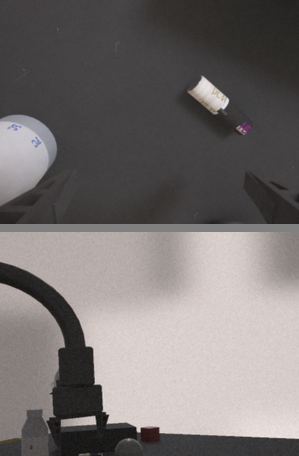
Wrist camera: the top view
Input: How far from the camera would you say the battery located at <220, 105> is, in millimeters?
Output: 141 millimeters.
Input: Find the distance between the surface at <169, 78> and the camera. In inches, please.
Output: 6 inches.
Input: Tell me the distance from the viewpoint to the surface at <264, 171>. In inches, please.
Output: 7 inches.
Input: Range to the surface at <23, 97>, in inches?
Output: 6 inches.
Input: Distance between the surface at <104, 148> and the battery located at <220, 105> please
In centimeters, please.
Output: 9 centimeters.
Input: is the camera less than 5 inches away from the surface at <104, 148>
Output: No.
